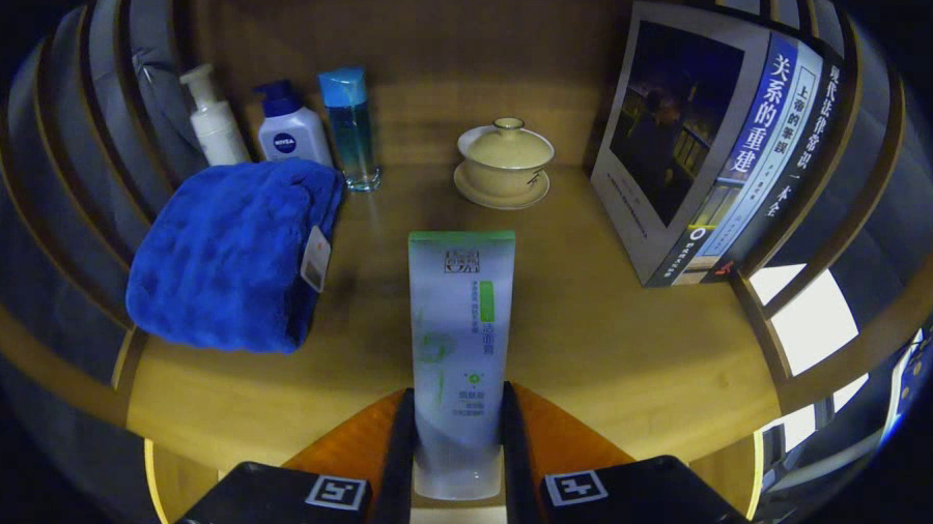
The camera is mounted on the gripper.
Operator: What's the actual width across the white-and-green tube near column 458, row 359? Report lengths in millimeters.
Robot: 34 mm
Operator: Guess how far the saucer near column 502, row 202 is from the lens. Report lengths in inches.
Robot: 12.0 in
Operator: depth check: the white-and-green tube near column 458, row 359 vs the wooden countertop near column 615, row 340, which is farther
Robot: the wooden countertop
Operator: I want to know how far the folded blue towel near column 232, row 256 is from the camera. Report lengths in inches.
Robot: 8.0 in
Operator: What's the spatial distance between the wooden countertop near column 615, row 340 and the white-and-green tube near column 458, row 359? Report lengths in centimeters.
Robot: 15.9 cm
